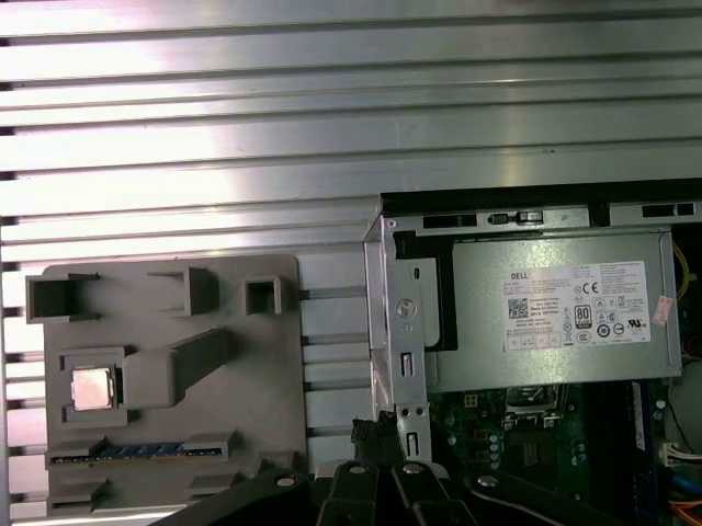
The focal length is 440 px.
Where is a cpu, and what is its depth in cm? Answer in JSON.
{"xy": [94, 389], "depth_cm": 35.4}
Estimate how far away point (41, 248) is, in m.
0.38
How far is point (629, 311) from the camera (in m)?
0.23
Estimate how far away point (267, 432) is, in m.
0.37
